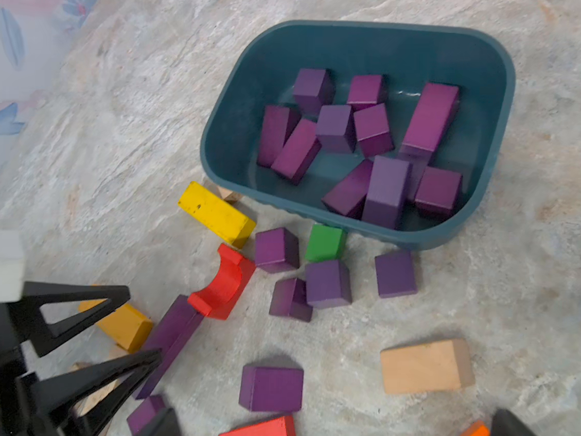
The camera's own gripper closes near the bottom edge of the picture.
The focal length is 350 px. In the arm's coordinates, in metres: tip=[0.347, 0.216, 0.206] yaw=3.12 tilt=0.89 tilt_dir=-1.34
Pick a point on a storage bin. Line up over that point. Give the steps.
Storage bin: pixel (352, 47)
Where the gripper would land: (416, 401)
Offset right in the image ≈ -0.031 m
Offset up in the image ≈ 0.272 m
Image right, in the arm's axes = (cos(yaw), sin(yaw)) = (cos(3.12), sin(3.12)) = (-1.000, 0.022)
Image up, in the arm's axes = (-sin(yaw), cos(yaw)) = (-0.022, -1.000)
Move = offset right × image right + offset up × image up = -0.031 × (-1.000, 0.022) + 0.272 × (-0.022, -1.000) = (0.025, -0.273) m
New position = tip + move = (0.347, 0.216) + (0.025, -0.273) = (0.372, -0.057) m
Distance to move = √(0.025² + (-0.273)²) = 0.274 m
Already lined up (within 0.02 m)? 0.274 ≥ 0.02, so no
